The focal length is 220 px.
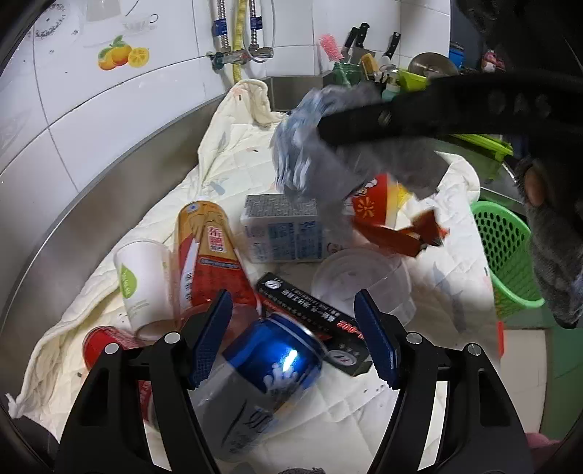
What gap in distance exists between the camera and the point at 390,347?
0.07 meters

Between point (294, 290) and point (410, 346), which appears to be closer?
point (410, 346)

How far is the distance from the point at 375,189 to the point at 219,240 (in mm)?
161

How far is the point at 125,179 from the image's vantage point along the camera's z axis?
24.6 centimetres

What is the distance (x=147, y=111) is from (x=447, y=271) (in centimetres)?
48.3

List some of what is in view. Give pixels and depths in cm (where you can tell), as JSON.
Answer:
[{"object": "green basket", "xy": [505, 248]}, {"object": "orange-red bottle", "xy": [210, 252], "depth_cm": 17.3}, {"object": "white carton", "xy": [282, 228], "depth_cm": 20.6}, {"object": "clear plastic tub", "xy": [361, 281]}, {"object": "black flat box", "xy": [313, 314], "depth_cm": 15.8}, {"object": "blue can", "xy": [277, 359], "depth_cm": 11.9}]

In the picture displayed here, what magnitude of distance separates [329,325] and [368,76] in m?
0.80

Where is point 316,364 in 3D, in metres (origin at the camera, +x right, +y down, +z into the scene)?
(0.015, 0.083, 0.128)

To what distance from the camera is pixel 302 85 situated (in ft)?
1.90

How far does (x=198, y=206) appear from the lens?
0.22 m

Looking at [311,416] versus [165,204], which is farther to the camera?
[165,204]

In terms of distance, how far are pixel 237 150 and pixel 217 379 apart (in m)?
0.42

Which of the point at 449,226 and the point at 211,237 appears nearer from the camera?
the point at 211,237

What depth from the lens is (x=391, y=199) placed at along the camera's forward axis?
0.714 ft

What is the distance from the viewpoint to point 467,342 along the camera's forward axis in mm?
160

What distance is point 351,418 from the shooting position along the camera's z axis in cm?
13.3

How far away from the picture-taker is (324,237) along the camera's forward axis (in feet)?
0.70

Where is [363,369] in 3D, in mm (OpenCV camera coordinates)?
(56, 107, 151)
